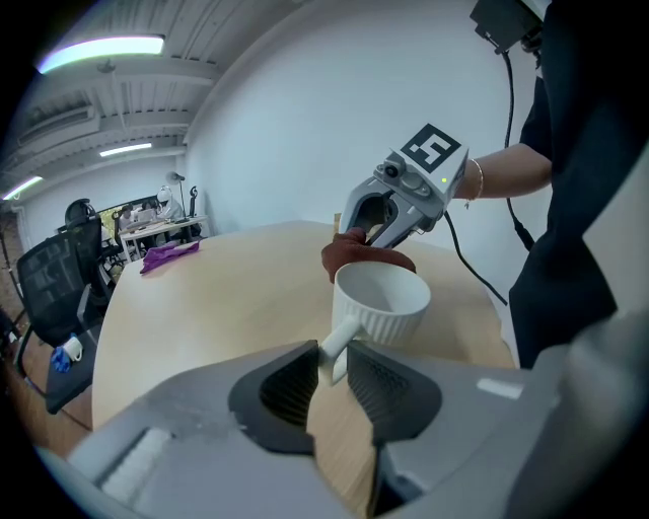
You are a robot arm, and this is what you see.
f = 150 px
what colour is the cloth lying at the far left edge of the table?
Purple
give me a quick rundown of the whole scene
A gripper in the foreground has its black jaws at the handle of a white ribbed mug over a light wood table. Across from it, a person in dark clothing holds a second grey gripper with a square black-and-white marker, next to a reddish-brown cloth at the mug. Behind the table is a white-walled room with office chairs, a desk and ceiling strip lights.
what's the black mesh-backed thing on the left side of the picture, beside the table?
An office chair
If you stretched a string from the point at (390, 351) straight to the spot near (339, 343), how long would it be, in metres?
0.036 meters.
